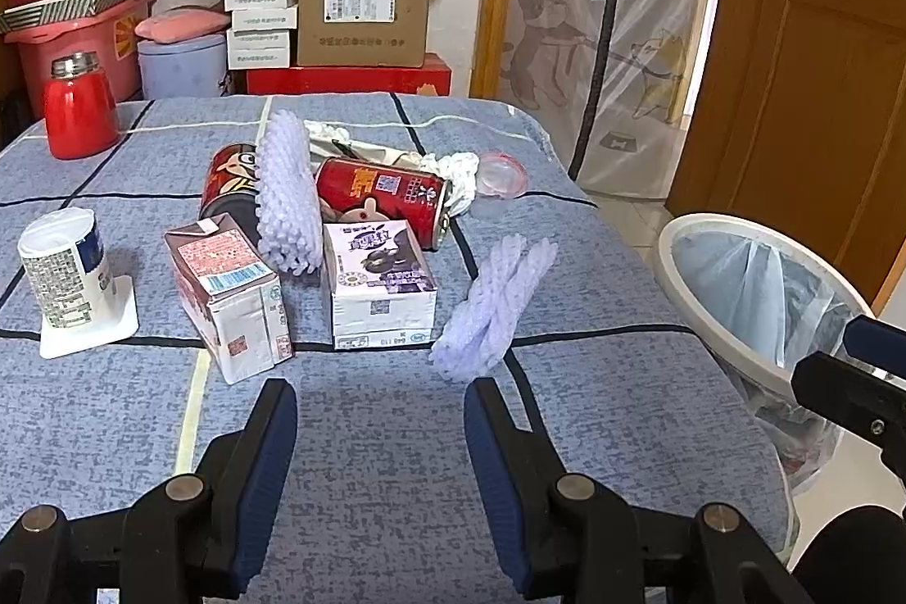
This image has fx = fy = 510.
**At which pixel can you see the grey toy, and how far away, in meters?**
Can't see any grey toy.

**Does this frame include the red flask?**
Yes.

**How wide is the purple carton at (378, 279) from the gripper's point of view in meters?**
0.053 m.

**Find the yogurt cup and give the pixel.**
(65, 277)

